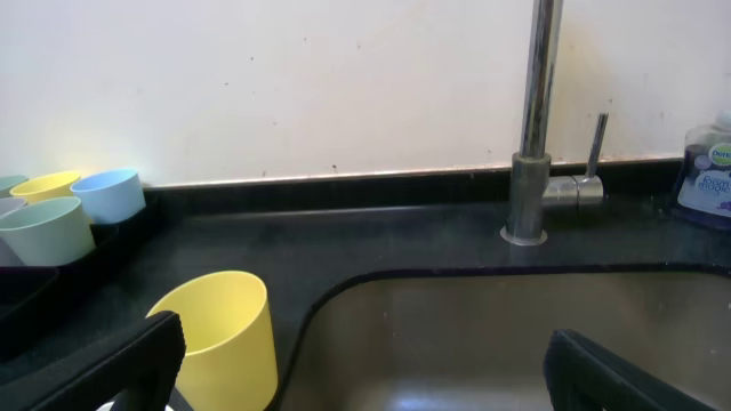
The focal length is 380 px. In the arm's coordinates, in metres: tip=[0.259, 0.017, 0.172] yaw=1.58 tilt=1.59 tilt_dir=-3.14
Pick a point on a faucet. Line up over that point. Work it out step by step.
Faucet: at (539, 192)
Spot straight below the gripper: below the picture
Error right in the picture ≈ 0.159 m
Error up in the picture ≈ 0.271 m
Picture right, in the arm's axes = (cos(yaw), sin(yaw)) = (cos(1.58), sin(1.58)) = (-0.009, 1.000)
Picture up, in the arm's axes = (-sin(yaw), cos(yaw)) = (-1.000, -0.009)
Move = error right × picture right + error up × picture up = 0.159 × (-0.009, 1.000) + 0.271 × (-1.000, -0.009) = (-0.272, 0.157) m
Goal = tip + move = (0.259, 0.017) + (-0.272, 0.157) = (-0.013, 0.174) m
Length of the move = √((-0.272)² + 0.157²) = 0.314 m
Lined up already (within 0.02 m)? 0.314 ≥ 0.02, so no
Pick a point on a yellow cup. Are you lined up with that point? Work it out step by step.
Yellow cup: at (226, 376)
Spot straight below the gripper: below the picture
Error right in the picture ≈ -0.096 m
Error up in the picture ≈ 0.078 m
Picture right, in the arm's axes = (cos(yaw), sin(yaw)) = (cos(1.58), sin(1.58)) = (-0.009, 1.000)
Picture up, in the arm's axes = (-sin(yaw), cos(yaw)) = (-1.000, -0.009)
Move = error right × picture right + error up × picture up = -0.096 × (-0.009, 1.000) + 0.078 × (-1.000, -0.009) = (-0.077, -0.097) m
Goal = tip + move = (0.259, 0.017) + (-0.077, -0.097) = (0.182, -0.080) m
Length of the move = √((-0.077)² + (-0.097)²) = 0.124 m
Lined up (within 0.02 m)? 0.124 ≥ 0.02, so no
